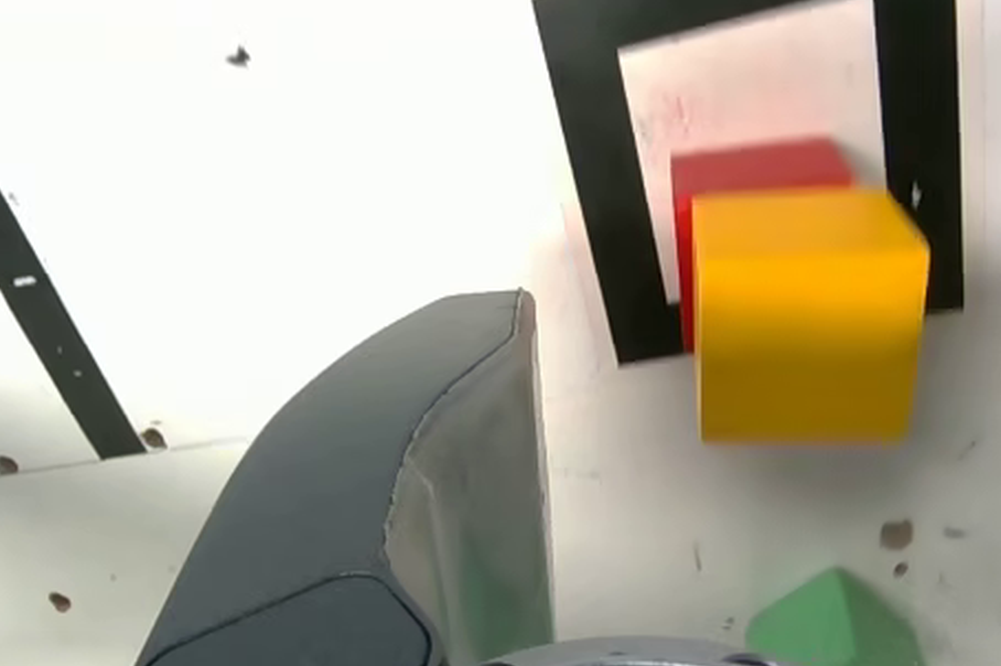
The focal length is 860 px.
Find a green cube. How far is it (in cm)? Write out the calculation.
Pixel: (836, 627)
Opposite edges: (773, 602), (921, 652)
Size in pixels = √((921 - 773)² + (652 - 602)²) = 156 px
Real size ≈ 4.9 cm
Distance from the camera = focal length × real size / size in pixels = 860 × 4.9 / 156 = 27.0 cm
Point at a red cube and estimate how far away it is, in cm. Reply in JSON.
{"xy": [761, 175], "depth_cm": 19.9}
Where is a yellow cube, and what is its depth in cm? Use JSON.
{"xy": [810, 307], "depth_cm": 15.7}
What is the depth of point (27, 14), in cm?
23.1
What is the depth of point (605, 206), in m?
0.24
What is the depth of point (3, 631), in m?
0.36
